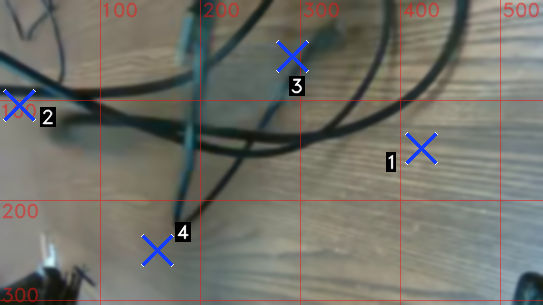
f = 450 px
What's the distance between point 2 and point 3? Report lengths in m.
0.694 meters
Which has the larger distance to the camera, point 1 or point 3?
point 3
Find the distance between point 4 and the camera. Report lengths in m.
0.519 meters
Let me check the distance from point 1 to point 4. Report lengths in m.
0.369 meters
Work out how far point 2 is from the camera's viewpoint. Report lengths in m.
0.814 meters
